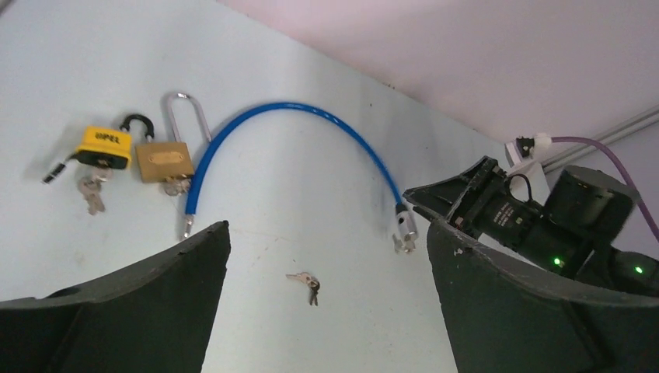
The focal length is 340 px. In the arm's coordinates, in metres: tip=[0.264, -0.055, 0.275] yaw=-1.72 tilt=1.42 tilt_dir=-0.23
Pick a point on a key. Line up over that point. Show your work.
Key: at (88, 184)
Spot straight below the gripper: (210, 317)
Gap right in the image ~ -0.148 m
Gap up in the image ~ 0.119 m
Image right, in the arm's axes = (cos(yaw), sin(yaw)) = (cos(-1.72), sin(-1.72)) = (-0.149, -0.989)
Image up, in the arm's axes = (-sin(yaw), cos(yaw)) = (0.989, -0.149)
Move = gap right * image right + gap up * image up = -0.148 * (-0.149, -0.989) + 0.119 * (0.989, -0.149) = (0.140, 0.129) m
Target = tip + move = (0.264, -0.055) + (0.140, 0.129) = (0.404, 0.074) m
Length of the move = sqrt(0.140**2 + 0.129**2) = 0.190 m
Lined up to begin with (within 0.02 m)? 0.190 >= 0.02, so no
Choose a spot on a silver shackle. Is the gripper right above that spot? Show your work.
Silver shackle: at (177, 95)
Spot straight below the gripper: (210, 317)
Gap right in the image ~ -0.094 m
Gap up in the image ~ 0.274 m
Image right, in the arm's axes = (cos(yaw), sin(yaw)) = (cos(-1.72), sin(-1.72)) = (-0.149, -0.989)
Image up, in the arm's axes = (-sin(yaw), cos(yaw)) = (0.989, -0.149)
Move = gap right * image right + gap up * image up = -0.094 * (-0.149, -0.989) + 0.274 * (0.989, -0.149) = (0.285, 0.052) m
Target = tip + move = (0.264, -0.055) + (0.285, 0.052) = (0.549, -0.003) m
Length of the move = sqrt(0.285**2 + 0.052**2) = 0.290 m
Lined up (within 0.02 m)? 0.290 >= 0.02, so no
